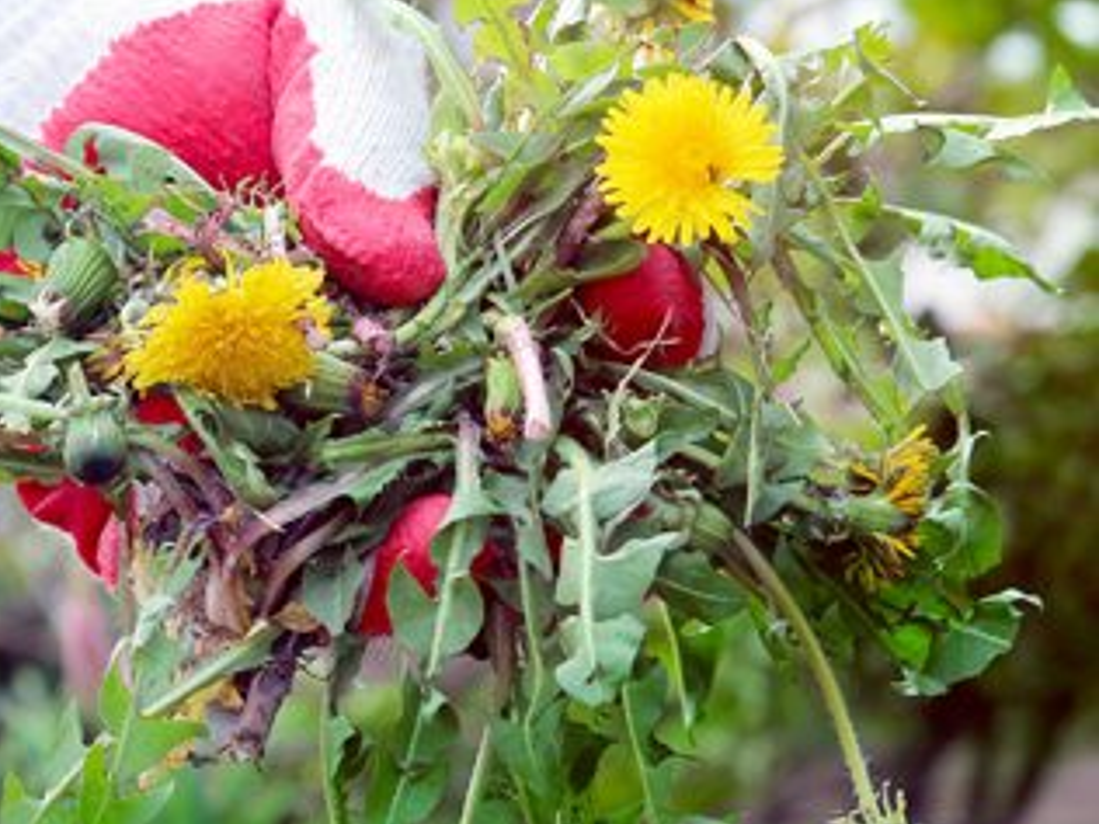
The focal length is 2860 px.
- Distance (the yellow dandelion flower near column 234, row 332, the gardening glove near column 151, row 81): 14.4 cm.
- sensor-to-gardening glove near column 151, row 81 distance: 66.4 cm.
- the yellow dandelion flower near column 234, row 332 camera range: 53.5 cm.
